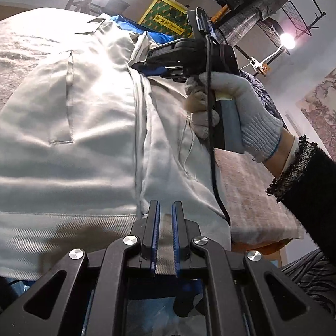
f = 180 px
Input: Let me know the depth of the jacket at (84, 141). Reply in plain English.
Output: The jacket at (84, 141) is at a depth of 13.5 cm.
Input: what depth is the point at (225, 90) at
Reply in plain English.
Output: By my estimate, the point at (225, 90) is 20.4 cm from the camera.
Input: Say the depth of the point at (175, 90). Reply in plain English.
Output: Seen from the camera, the point at (175, 90) lies at a depth of 30.9 cm.
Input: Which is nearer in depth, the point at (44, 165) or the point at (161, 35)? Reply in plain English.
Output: Of the point at (161, 35) and the point at (44, 165), the one nearer the lens is the point at (44, 165).
